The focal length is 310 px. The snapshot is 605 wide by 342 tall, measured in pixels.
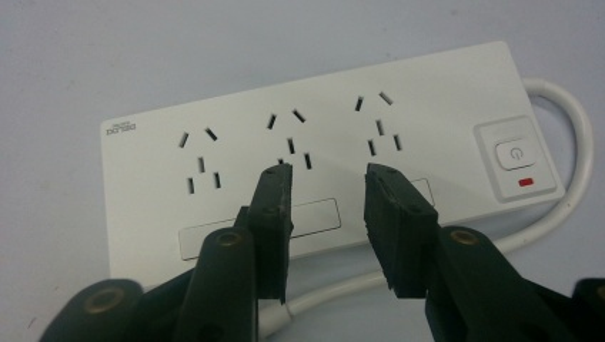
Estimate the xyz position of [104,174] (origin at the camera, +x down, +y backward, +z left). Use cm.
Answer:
(0.2, -14.9, 9.5)

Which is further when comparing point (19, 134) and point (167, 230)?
point (19, 134)

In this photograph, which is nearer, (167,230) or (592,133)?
(167,230)

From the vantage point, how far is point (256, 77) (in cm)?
18.5

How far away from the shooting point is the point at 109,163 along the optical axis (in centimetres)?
15.0

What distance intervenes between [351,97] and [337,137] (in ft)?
0.072

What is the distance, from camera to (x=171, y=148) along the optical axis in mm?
150

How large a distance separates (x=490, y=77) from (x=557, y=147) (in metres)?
0.060

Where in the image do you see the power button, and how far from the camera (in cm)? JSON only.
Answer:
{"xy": [515, 154], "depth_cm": 14.1}

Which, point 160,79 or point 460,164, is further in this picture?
point 160,79

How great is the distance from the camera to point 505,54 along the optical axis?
0.155m

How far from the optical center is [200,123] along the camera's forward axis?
153 mm

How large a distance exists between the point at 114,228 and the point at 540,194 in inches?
7.69

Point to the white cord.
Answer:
(582, 138)

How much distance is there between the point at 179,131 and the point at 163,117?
1.2 cm

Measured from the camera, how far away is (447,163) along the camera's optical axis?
0.472 ft

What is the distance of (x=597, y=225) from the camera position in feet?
0.526

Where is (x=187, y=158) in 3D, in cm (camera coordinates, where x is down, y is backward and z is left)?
(-0.6, -14.9, 5.5)

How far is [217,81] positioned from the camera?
0.607 ft
